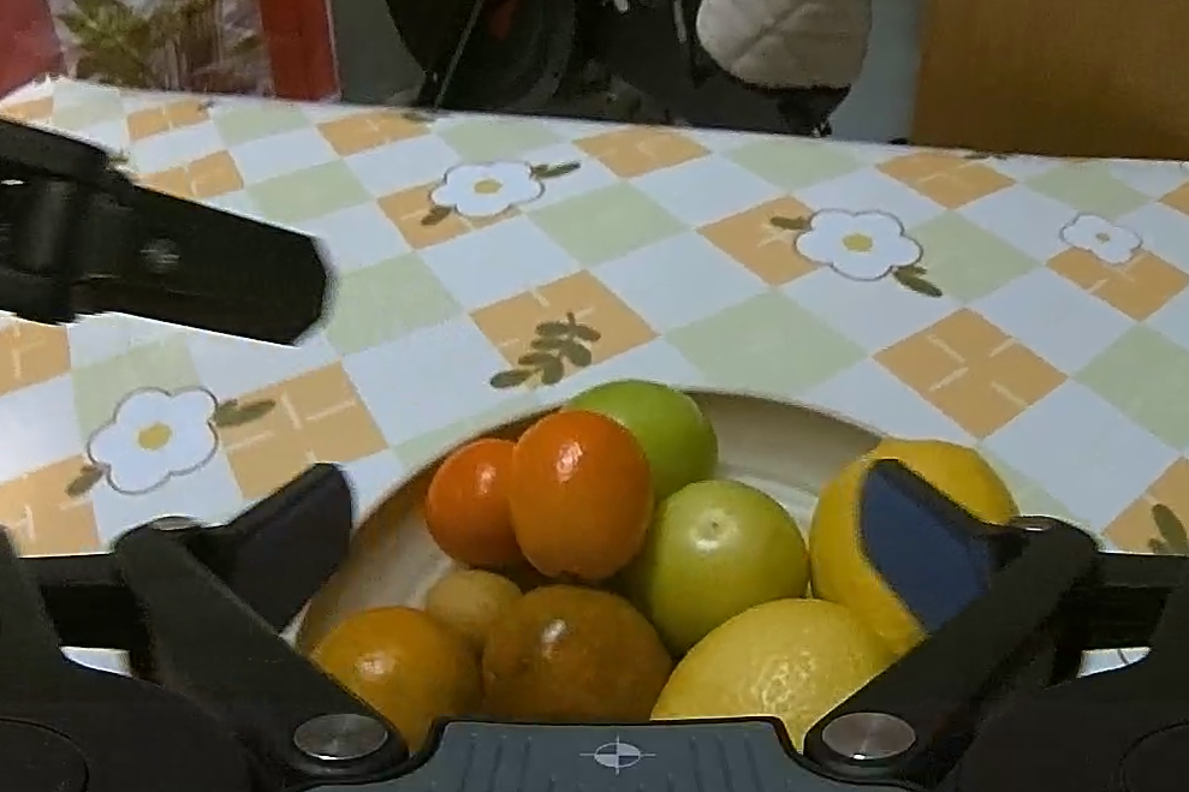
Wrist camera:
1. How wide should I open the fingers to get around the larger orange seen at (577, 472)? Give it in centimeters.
about 3.5 cm
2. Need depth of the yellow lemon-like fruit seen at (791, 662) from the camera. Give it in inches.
about 6.6 in
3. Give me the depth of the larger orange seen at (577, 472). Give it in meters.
about 0.206 m
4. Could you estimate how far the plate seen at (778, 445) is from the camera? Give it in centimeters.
about 26.8 cm
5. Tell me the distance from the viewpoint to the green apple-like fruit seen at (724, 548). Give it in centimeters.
about 20.8 cm
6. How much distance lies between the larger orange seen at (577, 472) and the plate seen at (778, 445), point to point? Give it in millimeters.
about 86 mm
